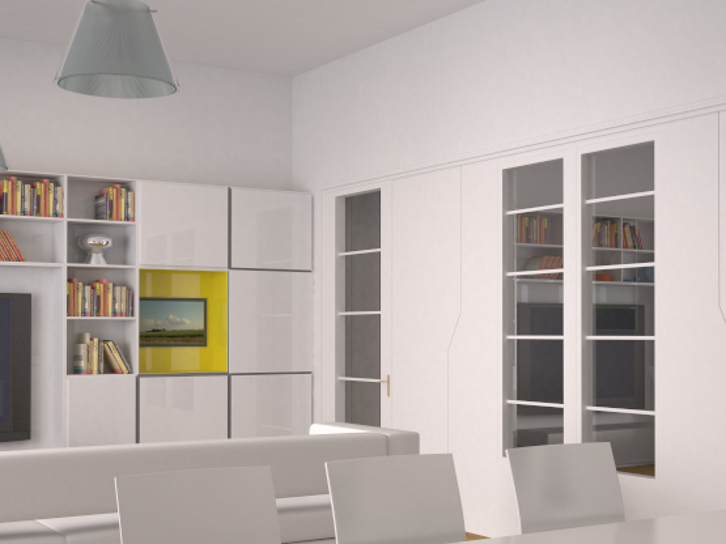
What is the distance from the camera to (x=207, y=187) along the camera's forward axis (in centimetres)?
915

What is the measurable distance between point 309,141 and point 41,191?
2252 mm

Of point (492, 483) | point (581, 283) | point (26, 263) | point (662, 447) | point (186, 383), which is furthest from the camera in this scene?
point (186, 383)

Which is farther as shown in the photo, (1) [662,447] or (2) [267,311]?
(2) [267,311]

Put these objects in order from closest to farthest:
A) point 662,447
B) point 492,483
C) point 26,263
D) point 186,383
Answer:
point 662,447, point 492,483, point 26,263, point 186,383

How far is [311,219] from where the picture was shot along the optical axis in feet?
31.6

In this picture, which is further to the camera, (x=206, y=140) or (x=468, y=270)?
(x=206, y=140)

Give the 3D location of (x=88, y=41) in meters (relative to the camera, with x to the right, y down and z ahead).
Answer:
(-0.99, -0.83, 4.31)

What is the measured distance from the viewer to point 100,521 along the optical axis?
4.95 metres

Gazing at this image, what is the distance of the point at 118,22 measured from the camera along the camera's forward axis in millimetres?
4326

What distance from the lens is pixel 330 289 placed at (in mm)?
9315

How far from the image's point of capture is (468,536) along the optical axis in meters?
7.44

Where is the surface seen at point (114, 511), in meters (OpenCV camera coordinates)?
(-1.01, 0.98, 4.76)

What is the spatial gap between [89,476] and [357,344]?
197 inches

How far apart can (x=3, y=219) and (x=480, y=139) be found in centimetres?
349

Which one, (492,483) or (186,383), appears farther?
(186,383)

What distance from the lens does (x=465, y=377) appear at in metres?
7.70

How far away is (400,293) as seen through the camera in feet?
27.6

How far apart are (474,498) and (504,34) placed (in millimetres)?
3021

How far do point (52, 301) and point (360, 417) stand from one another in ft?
8.55

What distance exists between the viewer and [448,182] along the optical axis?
26.1 feet

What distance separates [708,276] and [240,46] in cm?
445

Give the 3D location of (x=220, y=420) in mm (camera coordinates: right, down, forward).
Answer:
(-1111, 1163, 9109)
